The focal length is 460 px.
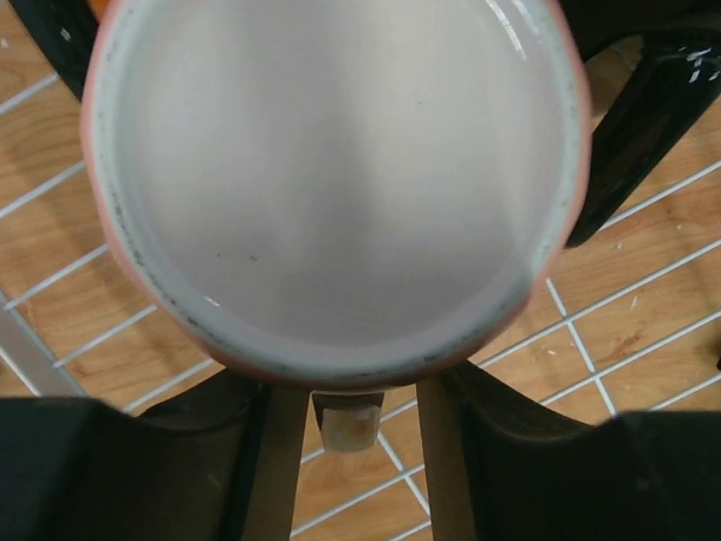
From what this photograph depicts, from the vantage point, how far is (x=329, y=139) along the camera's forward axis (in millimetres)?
75

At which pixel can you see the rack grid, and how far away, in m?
[642, 293], 0.217 m

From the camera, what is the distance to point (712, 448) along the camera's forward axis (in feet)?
0.106

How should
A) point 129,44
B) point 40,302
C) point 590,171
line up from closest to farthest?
point 129,44 → point 590,171 → point 40,302

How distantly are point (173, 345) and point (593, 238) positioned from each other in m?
0.200

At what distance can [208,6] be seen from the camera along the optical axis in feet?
0.233

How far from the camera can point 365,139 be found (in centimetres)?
7.6

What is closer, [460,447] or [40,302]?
[460,447]

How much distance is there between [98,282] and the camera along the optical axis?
0.673 ft

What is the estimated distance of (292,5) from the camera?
0.237 ft

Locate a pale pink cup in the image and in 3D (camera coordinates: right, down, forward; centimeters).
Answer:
(336, 163), at (-0.4, -1.7, 7.6)

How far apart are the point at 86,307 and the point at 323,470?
5.34 inches

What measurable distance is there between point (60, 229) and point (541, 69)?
0.204 meters

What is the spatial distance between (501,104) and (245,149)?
4.2 centimetres

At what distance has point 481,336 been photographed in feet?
0.254

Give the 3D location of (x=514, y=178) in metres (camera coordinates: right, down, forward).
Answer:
(0.026, -0.015, 0.076)

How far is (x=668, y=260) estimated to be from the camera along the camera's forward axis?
0.214 meters

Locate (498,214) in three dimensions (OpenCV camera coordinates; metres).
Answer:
(0.023, -0.009, 0.076)
